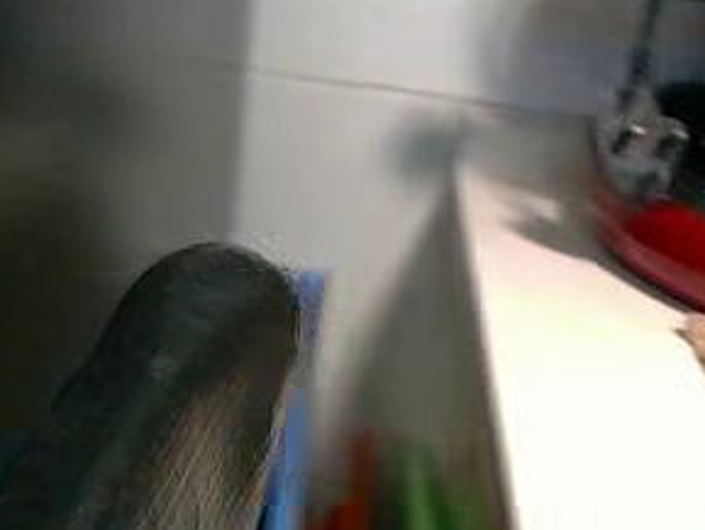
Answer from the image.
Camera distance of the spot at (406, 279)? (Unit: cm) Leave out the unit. 66.6
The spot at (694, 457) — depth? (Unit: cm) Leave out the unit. 29.9
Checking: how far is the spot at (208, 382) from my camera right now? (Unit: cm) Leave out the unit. 7.9
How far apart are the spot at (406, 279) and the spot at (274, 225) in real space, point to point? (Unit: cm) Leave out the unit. 9.3
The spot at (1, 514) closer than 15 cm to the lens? yes
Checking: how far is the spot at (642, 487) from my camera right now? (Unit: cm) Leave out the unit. 27.8
